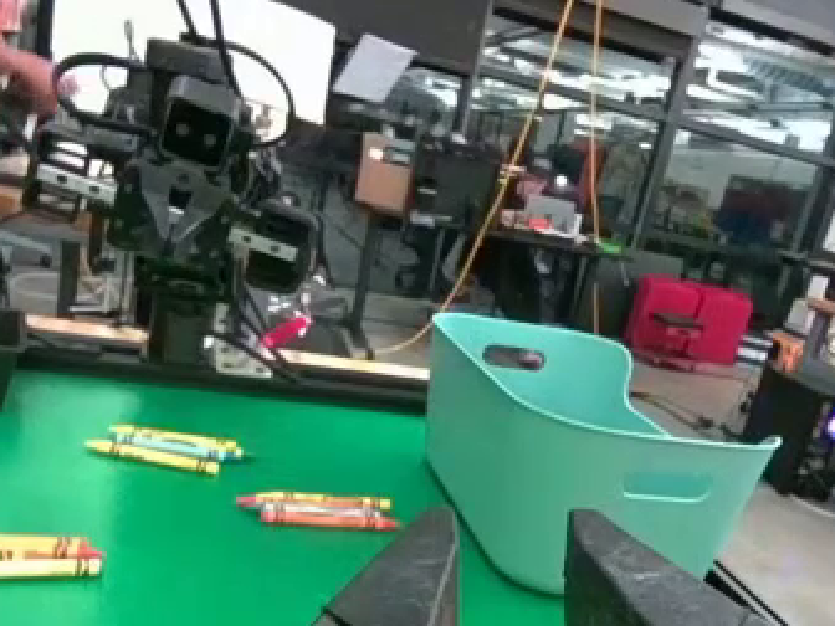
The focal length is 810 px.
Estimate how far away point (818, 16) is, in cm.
540.2
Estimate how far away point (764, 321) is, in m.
6.043
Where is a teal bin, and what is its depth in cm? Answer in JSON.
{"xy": [545, 448], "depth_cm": 46.2}
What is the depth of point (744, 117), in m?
5.555
